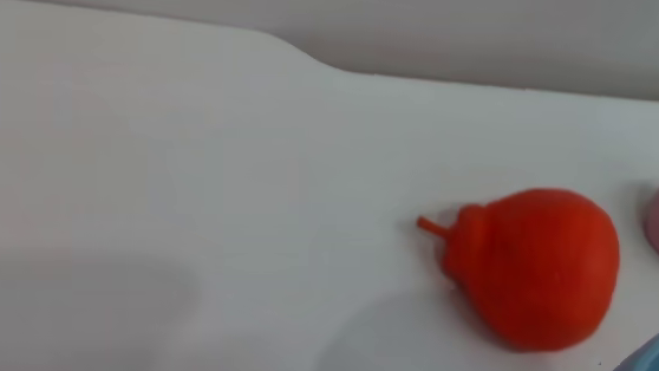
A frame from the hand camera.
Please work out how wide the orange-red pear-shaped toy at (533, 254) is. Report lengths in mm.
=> 78 mm
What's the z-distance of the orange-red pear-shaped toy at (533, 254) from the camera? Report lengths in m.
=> 0.345 m
